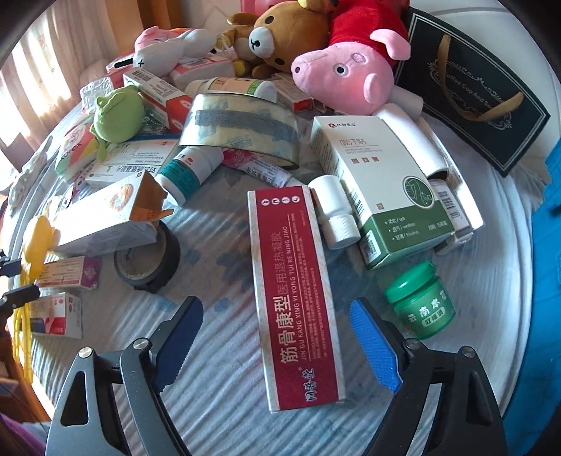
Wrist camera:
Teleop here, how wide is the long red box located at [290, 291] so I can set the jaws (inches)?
About 1.7 in, judging by the image.
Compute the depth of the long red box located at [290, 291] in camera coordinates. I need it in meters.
Looks like 0.121 m.
